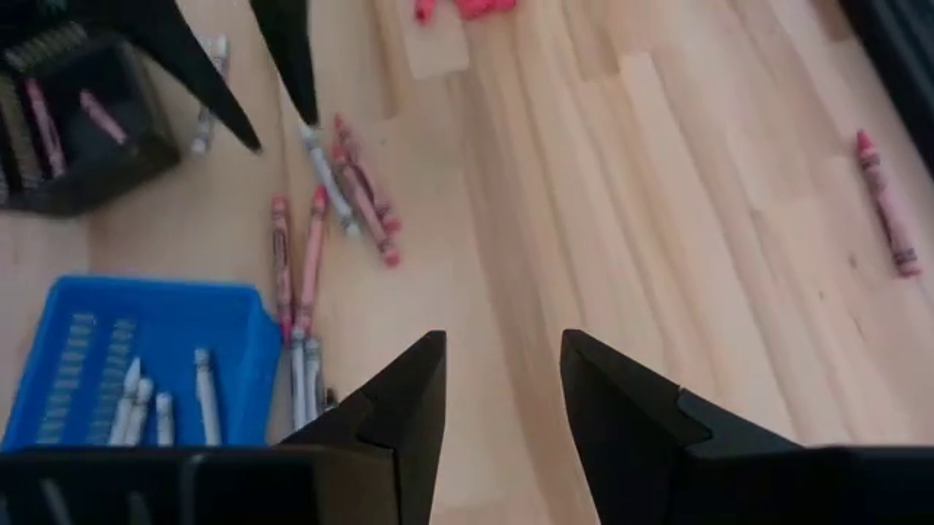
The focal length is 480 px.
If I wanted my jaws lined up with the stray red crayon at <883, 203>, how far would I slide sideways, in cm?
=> Right 23.9 centimetres.
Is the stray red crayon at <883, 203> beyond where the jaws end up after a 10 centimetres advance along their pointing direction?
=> Yep.
